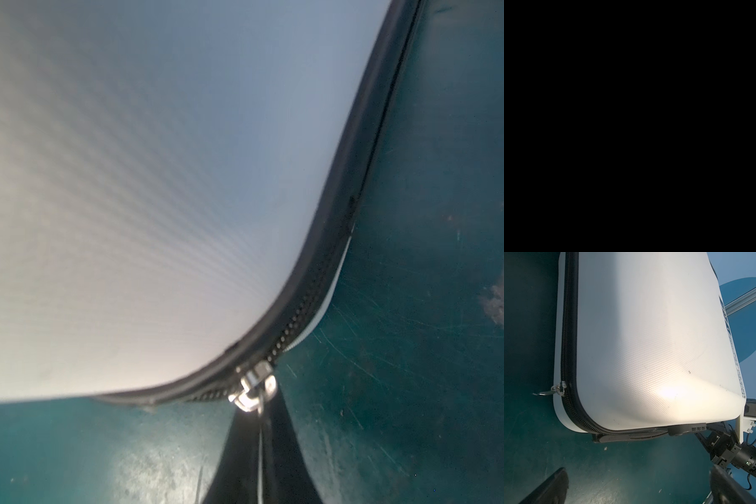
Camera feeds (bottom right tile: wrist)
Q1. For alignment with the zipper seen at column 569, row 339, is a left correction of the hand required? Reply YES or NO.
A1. YES

